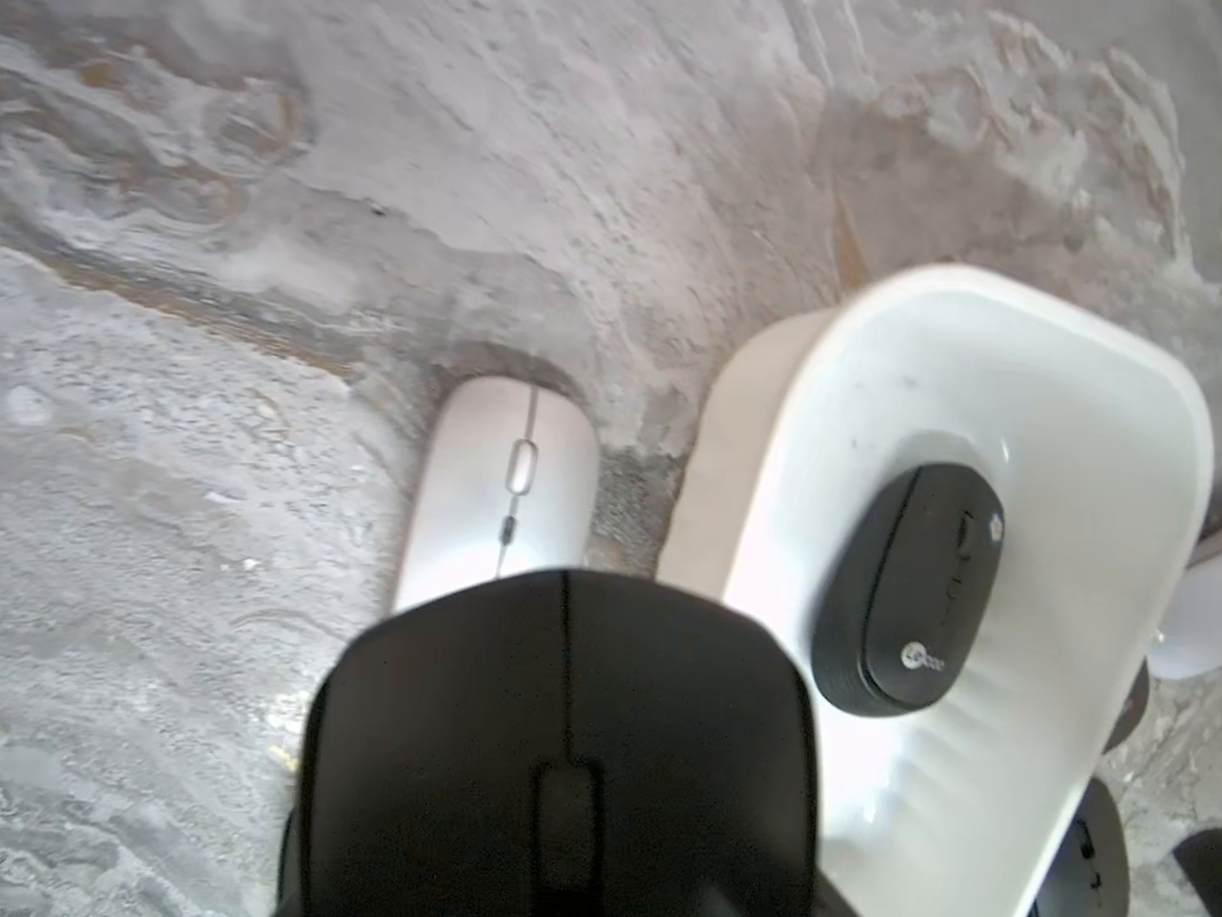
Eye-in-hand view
- A tray lid slides in from the camera's right side. Which is hidden last: the white mouse at column 506, row 495 or the black mouse at column 906, row 594?
= the white mouse
- Going straight to the black mouse at column 906, row 594 from the white mouse at column 506, row 495, does the wrist move toward the image's left or right side?
= right
